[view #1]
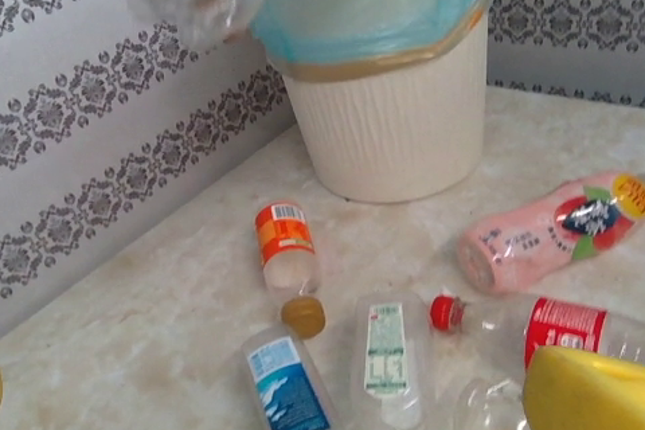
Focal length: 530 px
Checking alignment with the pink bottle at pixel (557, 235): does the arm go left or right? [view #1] right
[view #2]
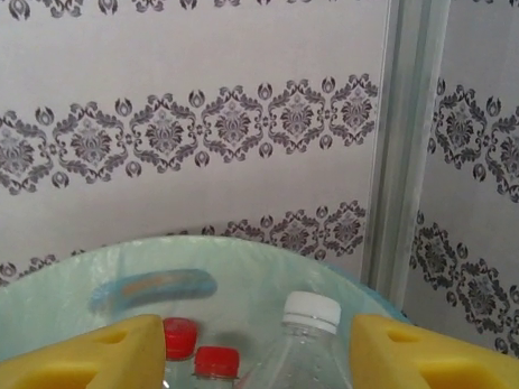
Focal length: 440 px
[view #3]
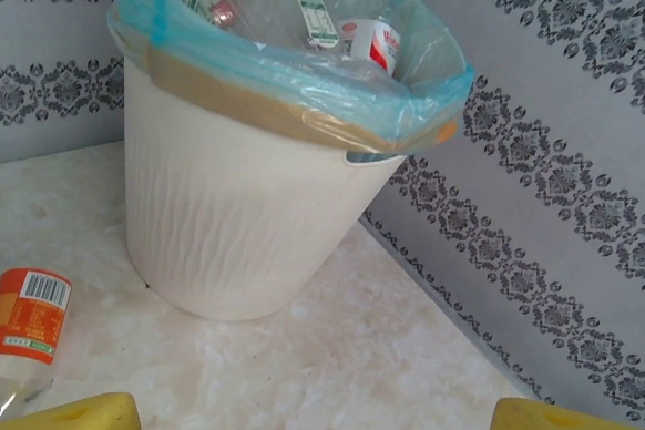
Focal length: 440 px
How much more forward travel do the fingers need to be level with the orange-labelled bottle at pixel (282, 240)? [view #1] 15.2 inches
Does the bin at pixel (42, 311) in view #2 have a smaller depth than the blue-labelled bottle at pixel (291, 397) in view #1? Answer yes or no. yes
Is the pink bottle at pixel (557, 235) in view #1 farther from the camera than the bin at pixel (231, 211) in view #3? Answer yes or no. yes
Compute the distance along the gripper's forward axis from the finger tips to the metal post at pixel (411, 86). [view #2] 12.5 inches
